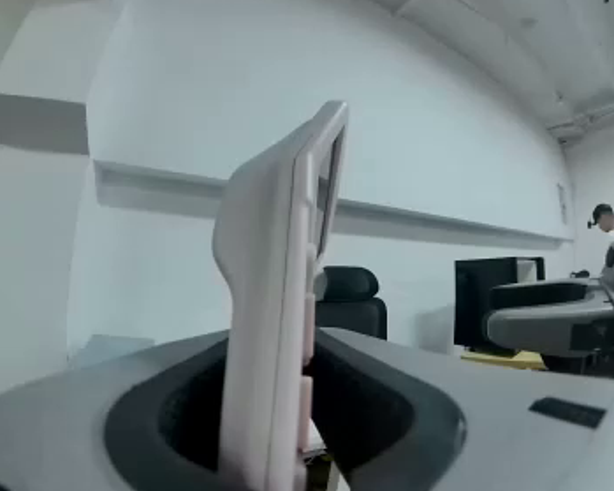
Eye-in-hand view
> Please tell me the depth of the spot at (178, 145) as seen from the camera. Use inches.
36.2 inches
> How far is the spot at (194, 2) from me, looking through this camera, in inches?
36.9 inches
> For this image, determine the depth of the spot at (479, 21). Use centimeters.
163.5 centimeters
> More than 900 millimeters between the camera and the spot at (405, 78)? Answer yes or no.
Yes
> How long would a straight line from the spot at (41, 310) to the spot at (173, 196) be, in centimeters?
68.6 centimeters
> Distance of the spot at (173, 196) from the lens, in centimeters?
105.8 centimeters
